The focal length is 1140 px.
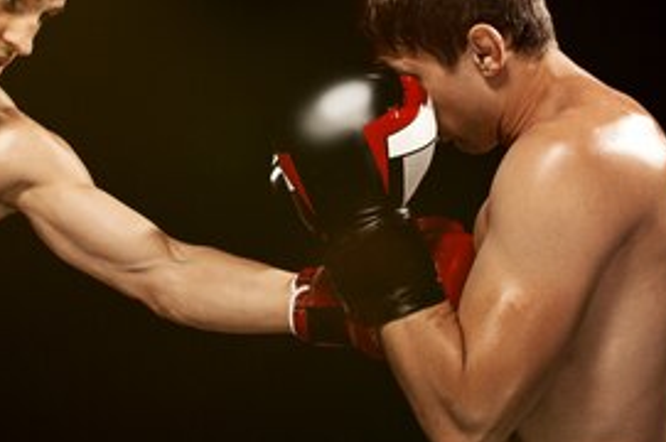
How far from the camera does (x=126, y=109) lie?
263 centimetres

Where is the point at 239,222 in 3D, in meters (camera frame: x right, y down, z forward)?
(-0.22, 0.00, 2.73)

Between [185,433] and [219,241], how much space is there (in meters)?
0.46

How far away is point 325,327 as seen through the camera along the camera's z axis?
2.18m

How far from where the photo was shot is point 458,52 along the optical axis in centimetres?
192

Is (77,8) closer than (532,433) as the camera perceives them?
No

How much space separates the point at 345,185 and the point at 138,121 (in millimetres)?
926

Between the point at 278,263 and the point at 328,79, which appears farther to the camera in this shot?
the point at 278,263

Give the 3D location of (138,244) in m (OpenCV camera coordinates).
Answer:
(-0.39, 0.05, 2.32)

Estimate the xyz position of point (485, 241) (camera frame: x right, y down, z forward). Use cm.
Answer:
(23, 3, 175)

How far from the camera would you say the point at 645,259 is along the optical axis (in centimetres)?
176

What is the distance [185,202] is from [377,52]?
843mm

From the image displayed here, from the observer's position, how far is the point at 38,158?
2327 millimetres

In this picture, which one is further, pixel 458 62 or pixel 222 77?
pixel 222 77

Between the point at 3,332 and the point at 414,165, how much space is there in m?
1.15

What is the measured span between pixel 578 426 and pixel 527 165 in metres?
0.42

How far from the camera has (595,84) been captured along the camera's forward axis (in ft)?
6.08

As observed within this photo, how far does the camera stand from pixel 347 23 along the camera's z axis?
2729 millimetres

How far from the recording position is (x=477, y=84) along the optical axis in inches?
76.2

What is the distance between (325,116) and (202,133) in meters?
0.84

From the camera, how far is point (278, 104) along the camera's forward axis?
198 centimetres
